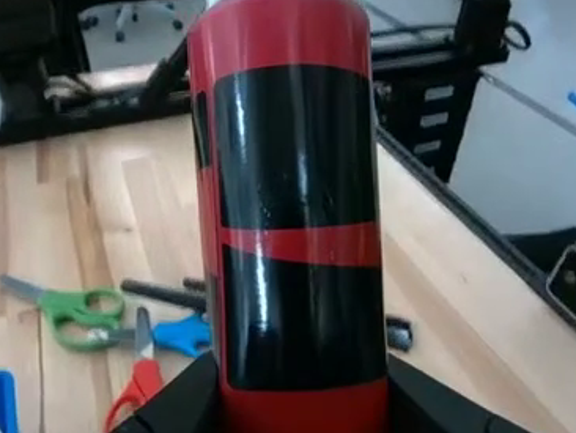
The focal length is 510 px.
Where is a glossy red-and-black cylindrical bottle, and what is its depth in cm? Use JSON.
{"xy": [285, 229], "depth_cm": 8.2}
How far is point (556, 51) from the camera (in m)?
2.79
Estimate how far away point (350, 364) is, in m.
0.08
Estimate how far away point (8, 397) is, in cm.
26.2
